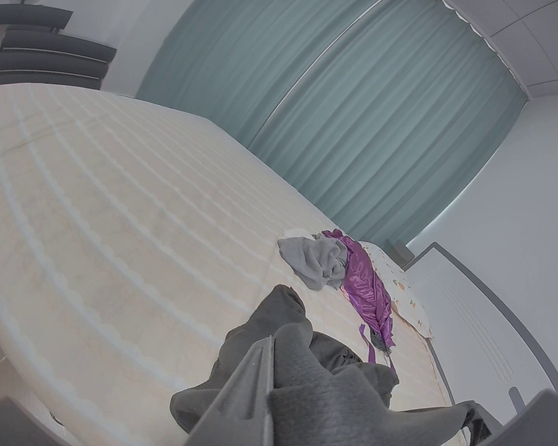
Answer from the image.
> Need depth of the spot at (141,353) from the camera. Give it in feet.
0.5
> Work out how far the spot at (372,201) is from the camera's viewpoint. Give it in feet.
5.2
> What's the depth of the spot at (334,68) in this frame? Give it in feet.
4.4
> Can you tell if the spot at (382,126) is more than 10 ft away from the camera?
no
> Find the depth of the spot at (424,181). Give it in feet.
4.7
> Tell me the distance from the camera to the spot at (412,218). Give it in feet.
5.1
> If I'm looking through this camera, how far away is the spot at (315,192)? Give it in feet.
5.5
